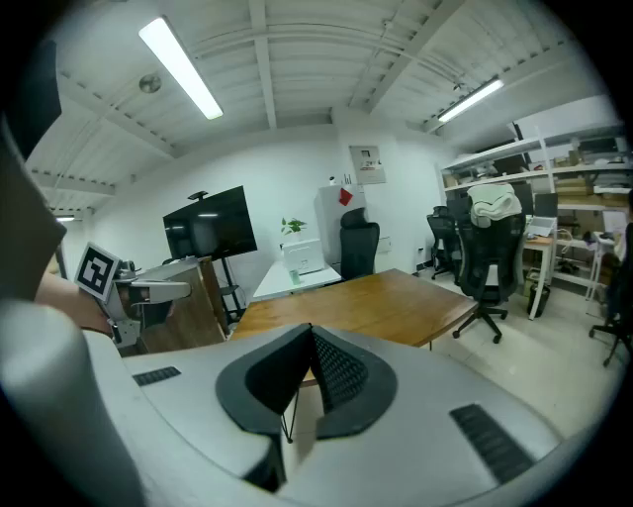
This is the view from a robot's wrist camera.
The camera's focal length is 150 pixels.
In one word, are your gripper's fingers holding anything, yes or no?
No
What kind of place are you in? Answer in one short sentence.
I'm in a white-walled office or workshop with desks, office chairs and storage shelves.
Seen from the camera, which is farther off, the spot at pixel column 421, row 252 or the spot at column 294, row 277?
The spot at pixel column 421, row 252.
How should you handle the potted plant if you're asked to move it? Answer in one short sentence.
Grip it by its container rather than its leaves, and keep it upright.
